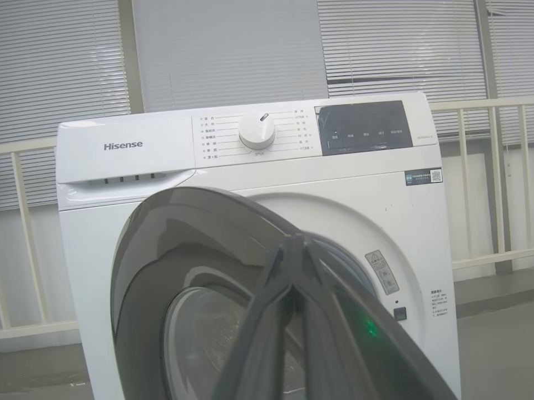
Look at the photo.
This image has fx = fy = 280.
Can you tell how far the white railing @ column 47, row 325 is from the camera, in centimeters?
104.5
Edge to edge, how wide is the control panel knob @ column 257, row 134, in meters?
0.051
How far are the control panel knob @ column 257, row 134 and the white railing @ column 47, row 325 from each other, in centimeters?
128.7
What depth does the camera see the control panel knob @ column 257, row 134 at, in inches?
15.8
